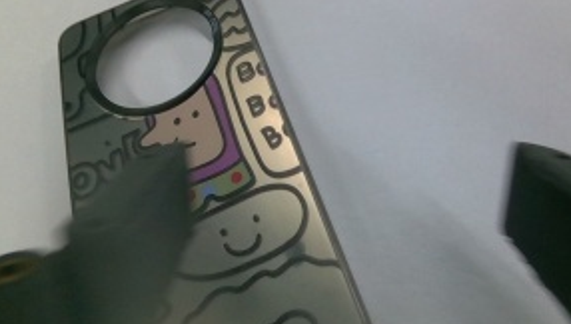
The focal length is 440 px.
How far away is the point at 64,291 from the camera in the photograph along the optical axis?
2.53 inches

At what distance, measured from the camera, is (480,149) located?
139 mm

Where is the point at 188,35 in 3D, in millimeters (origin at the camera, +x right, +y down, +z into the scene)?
(-41, -54, 184)

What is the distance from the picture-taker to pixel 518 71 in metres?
0.146

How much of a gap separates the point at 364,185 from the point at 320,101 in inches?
1.43

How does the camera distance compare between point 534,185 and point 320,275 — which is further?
point 320,275

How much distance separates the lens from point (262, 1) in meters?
0.183

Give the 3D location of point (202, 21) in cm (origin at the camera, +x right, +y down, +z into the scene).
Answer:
(-3.5, -6.1, 18.6)

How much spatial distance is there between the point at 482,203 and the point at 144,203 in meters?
0.102

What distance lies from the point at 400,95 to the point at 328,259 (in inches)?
2.52

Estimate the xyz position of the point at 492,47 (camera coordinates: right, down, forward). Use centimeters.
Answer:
(7.5, -4.2, 15.2)

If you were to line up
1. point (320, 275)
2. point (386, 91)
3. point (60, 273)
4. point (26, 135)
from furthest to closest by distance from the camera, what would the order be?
point (26, 135), point (386, 91), point (320, 275), point (60, 273)

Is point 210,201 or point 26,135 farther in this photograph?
point 26,135

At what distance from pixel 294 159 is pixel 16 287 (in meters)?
0.094

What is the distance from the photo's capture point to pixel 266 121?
0.491 feet

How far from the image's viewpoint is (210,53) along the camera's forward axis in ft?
0.584

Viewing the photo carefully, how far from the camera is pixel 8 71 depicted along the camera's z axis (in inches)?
7.80

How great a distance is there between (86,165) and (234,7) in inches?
3.23

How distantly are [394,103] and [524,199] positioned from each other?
7.4 cm

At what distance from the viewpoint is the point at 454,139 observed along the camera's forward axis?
0.142 metres

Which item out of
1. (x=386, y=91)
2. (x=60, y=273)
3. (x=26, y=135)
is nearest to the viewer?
(x=60, y=273)

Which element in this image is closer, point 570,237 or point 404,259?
point 570,237

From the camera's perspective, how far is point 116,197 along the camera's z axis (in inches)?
3.01
